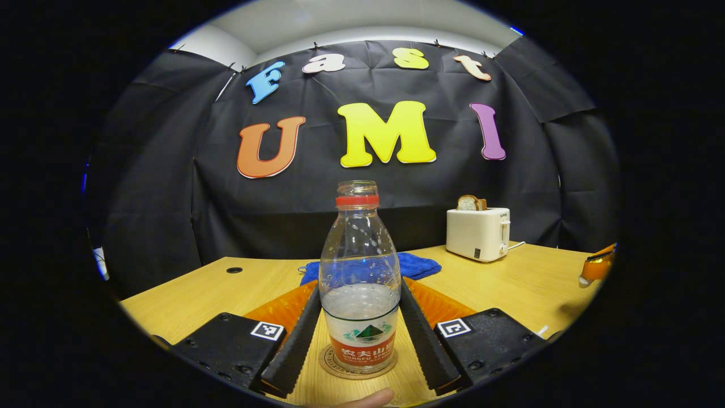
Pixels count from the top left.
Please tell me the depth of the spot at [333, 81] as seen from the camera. 58.8 cm
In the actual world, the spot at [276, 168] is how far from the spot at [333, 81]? 49.4 cm
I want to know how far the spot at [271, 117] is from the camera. 58.5 cm
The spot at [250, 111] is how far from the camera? 58.4 cm
